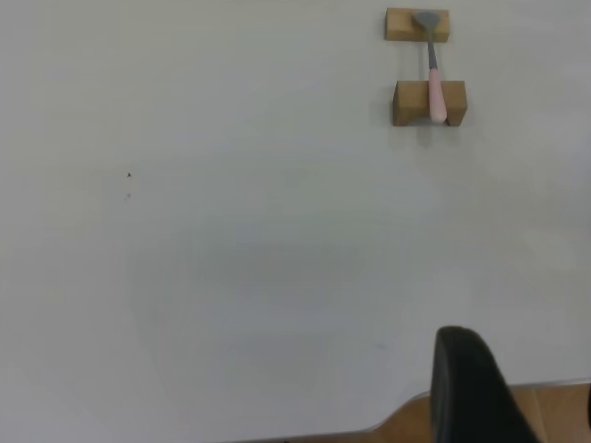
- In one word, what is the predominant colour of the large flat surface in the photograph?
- White
- Which object has the greater depth, point x=290, y=107 or point x=12, y=311?
- Point x=290, y=107.
- From the camera, how far is the spoon at pixel x=436, y=90? Give it in cm.
- 53.4 cm.
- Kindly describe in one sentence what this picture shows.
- The picture shows a largely empty white tabletop with a pink-handled utensil laid across two wooden blocks near the top, and a dark part, apparently of a gripper, visible at the lower right.
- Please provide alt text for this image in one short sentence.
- A small utensil with a pink handle rests across two wooden blocks on a white surface.
